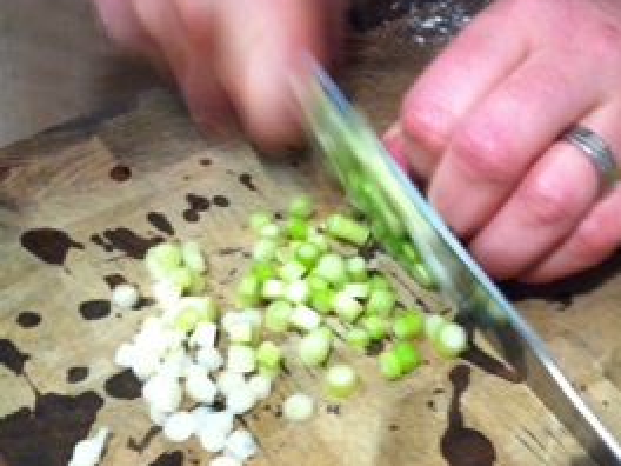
camera range to the chef's knife near (466, 283) (millimetres) = 557
estimated depth of the silver ring near (593, 154) (millimetres) = 565
real distance the pile of chopped onion near (266, 333) to the chef's knife near (466, 283) (millimetres) = 82
range point (165, 450) to the silver ring near (593, 154) (millimetres) = 171
point (610, 297) depth (from camera) (millimetres) = 607
point (1, 288) z distance from camera (millimetres) = 598
